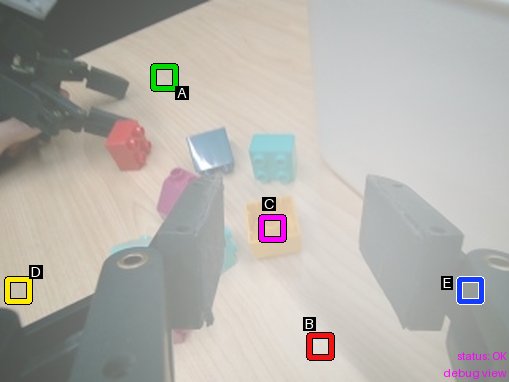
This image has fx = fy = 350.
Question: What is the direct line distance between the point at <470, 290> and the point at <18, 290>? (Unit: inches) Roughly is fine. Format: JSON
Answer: {"result_in": 11}

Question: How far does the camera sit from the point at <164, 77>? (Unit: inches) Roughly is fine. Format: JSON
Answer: {"result_in": 16}

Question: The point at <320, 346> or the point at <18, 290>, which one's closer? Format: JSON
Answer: {"result": "point at <320, 346>"}

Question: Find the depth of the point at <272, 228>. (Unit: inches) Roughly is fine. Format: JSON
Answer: {"result_in": 8}

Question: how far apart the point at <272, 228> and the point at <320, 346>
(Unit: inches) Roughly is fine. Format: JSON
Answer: {"result_in": 3}

